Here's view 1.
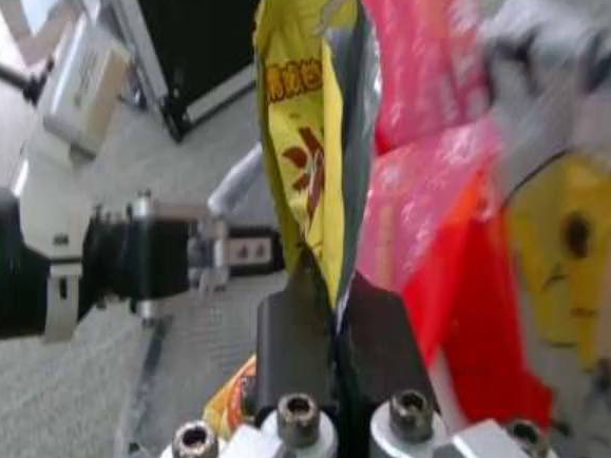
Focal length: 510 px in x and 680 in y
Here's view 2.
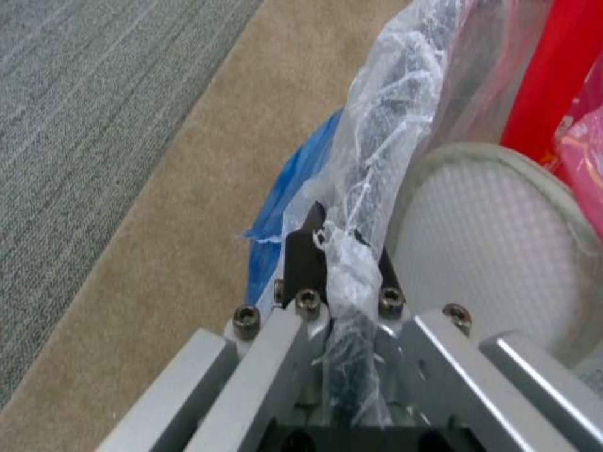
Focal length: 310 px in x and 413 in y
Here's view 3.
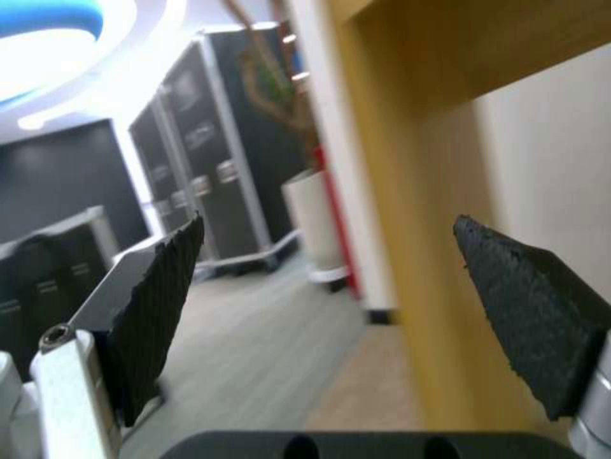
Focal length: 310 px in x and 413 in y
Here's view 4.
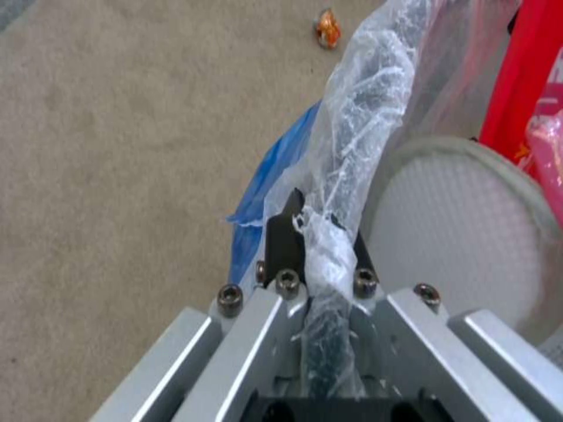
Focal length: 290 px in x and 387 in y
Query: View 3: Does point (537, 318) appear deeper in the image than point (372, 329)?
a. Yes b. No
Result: b
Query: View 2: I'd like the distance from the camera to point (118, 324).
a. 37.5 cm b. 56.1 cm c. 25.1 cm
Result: a
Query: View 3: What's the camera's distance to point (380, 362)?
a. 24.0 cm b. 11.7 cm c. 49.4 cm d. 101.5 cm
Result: d
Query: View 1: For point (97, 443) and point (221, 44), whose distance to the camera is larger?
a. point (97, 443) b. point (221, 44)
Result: b
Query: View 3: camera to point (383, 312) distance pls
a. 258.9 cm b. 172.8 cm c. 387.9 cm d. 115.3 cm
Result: d
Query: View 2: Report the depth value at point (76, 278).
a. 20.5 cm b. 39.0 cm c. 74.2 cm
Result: b
